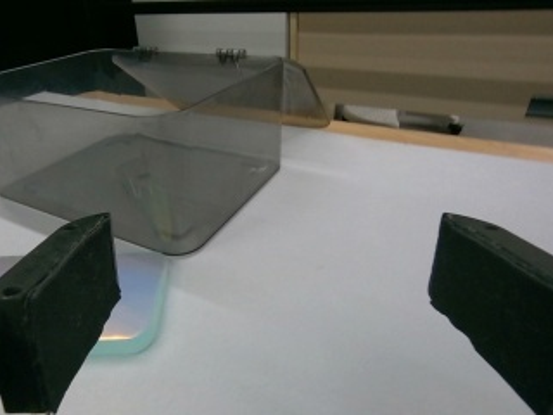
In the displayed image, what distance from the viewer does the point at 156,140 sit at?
0.20 metres

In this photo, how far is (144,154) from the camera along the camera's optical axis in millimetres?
207

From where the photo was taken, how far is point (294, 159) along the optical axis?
375 mm

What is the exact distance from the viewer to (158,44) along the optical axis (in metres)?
1.61

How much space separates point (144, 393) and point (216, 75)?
284mm

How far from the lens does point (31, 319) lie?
0.06m

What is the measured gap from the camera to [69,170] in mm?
245

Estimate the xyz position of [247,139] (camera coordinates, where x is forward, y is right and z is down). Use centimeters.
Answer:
(27.8, -2.2, -5.1)

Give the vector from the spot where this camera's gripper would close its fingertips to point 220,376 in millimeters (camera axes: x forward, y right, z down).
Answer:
(61, -24, 72)

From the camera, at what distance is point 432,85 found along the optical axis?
4.308ft

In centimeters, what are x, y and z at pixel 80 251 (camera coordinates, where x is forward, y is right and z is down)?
(7.6, -4.1, 0.9)

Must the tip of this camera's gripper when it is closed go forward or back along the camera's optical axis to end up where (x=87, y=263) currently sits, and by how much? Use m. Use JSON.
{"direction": "back", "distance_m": 0.034}

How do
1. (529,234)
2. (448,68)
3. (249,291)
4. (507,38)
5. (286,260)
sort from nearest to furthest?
(249,291) < (286,260) < (529,234) < (507,38) < (448,68)

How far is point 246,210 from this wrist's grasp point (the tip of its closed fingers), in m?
0.19

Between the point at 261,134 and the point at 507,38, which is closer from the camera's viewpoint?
the point at 261,134

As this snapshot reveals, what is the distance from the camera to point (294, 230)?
27.3 centimetres

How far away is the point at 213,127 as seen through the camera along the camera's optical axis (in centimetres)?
23.1

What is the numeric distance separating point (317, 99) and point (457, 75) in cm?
106.7

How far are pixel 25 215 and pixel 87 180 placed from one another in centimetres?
9.5

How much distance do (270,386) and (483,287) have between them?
0.12 meters

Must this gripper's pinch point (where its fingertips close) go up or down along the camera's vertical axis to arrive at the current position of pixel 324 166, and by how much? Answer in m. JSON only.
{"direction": "up", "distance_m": 0.045}

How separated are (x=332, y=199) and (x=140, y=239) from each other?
153 mm

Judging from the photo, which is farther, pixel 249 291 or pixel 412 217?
pixel 412 217

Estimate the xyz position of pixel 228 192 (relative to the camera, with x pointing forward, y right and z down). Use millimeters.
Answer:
(272, -35, -11)

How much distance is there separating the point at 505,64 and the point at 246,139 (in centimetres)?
122.4

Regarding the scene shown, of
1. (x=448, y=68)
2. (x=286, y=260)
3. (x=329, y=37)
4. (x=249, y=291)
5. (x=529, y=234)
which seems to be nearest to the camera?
(x=249, y=291)

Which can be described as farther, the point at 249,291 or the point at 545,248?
the point at 545,248
